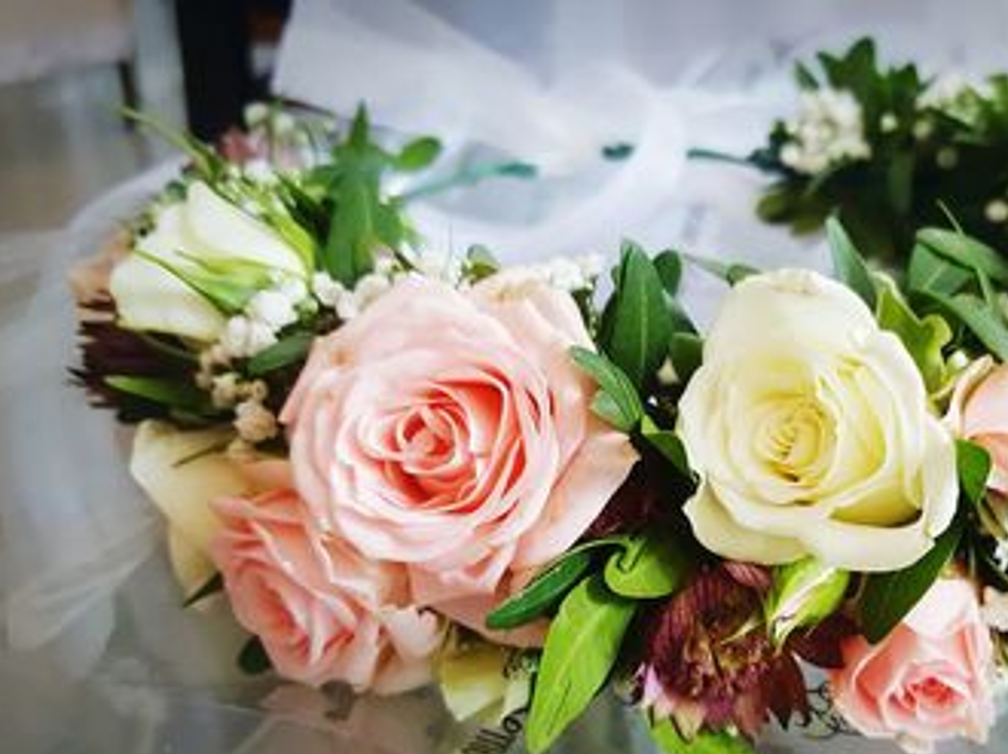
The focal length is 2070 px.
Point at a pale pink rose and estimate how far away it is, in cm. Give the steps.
Location: (456, 438)
Opposite edges: (377, 300), (536, 636)
Apparent span = √((536 − 377)² + (636 − 300)²) = 372 px
Physical span ≈ 6.0 cm
Distance = focal length × physical span / apparent span = 2070 × 6.0 / 372 = 33.4 cm
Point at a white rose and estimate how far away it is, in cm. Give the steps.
Location: (814, 431)
Opposite edges: (737, 285), (884, 569)
Apparent span = √((884 − 737)² + (569 − 285)²) = 320 px
Physical span ≈ 5.0 cm
Distance = focal length × physical span / apparent span = 2070 × 5.0 / 320 = 32.3 cm
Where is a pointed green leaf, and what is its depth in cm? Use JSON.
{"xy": [575, 660], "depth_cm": 33.8}
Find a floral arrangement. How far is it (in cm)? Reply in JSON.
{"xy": [756, 447], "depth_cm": 32.6}
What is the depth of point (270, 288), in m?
0.375
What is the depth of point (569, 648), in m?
0.337
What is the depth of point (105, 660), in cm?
41.6
